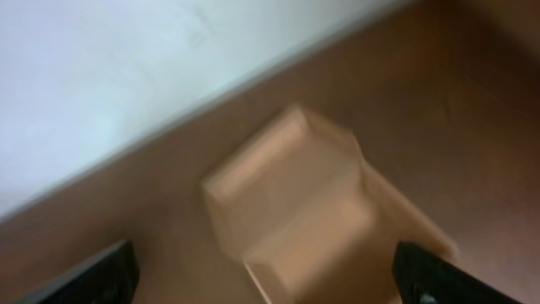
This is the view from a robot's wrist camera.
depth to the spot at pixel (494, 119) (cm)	41
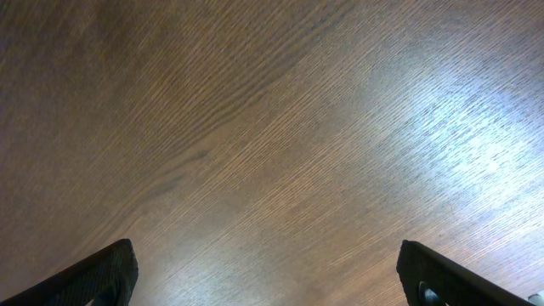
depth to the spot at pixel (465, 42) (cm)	21
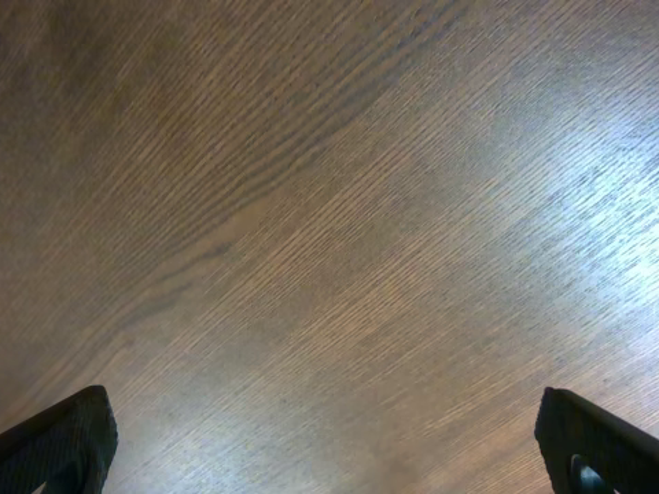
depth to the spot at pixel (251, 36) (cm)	21
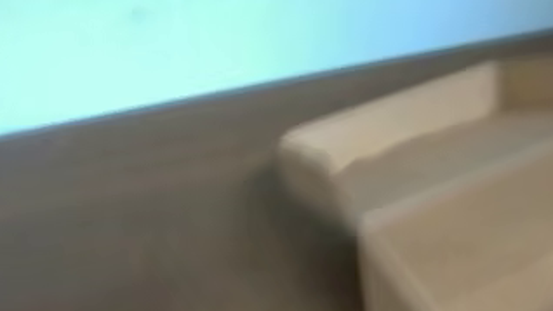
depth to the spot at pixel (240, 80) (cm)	64
